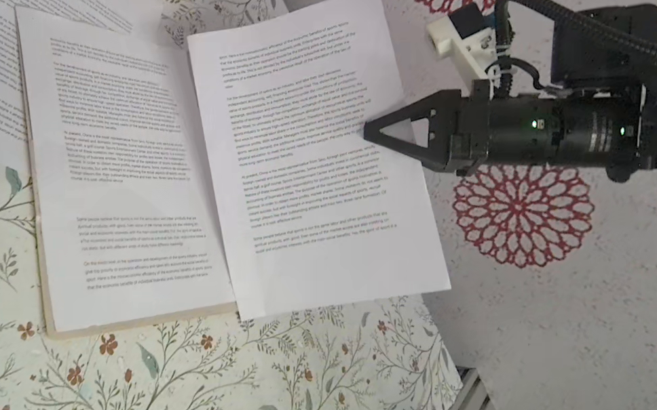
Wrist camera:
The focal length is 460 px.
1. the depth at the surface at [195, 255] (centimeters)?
44.8 centimeters
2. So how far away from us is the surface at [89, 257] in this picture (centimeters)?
35.2 centimeters
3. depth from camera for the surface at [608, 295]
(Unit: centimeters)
75.3 centimeters
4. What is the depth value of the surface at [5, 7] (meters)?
0.365 meters
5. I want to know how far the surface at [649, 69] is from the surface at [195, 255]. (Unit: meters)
0.400 meters
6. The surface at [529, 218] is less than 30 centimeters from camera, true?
no
